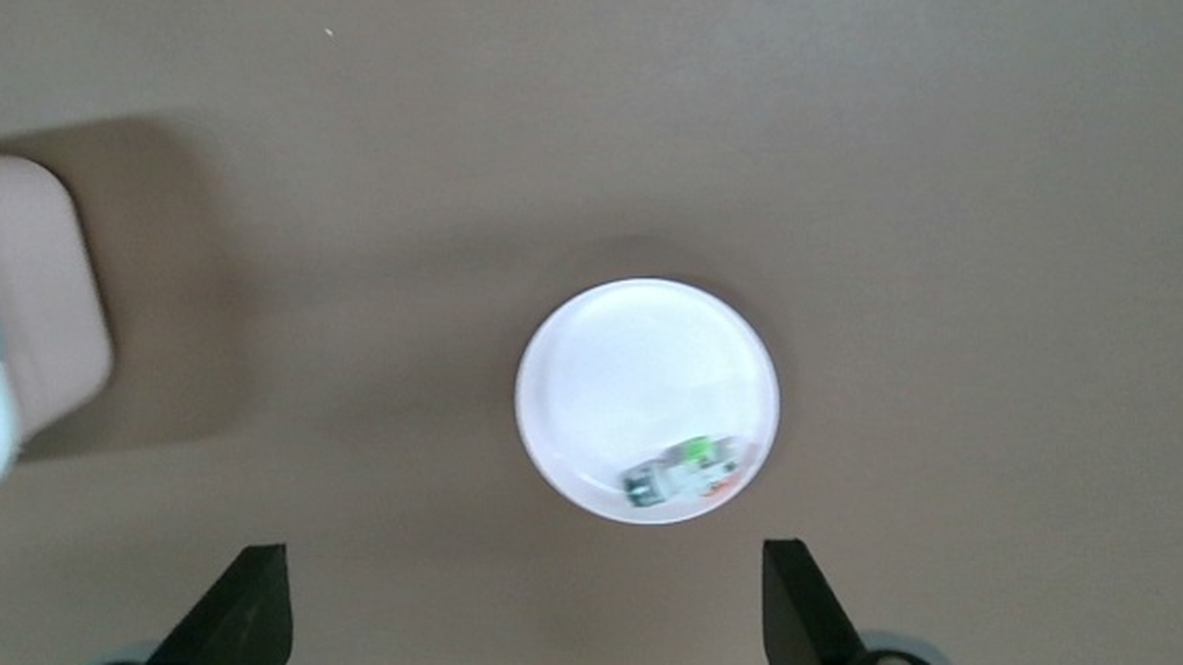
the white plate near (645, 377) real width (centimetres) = 18.6
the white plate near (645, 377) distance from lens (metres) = 0.579
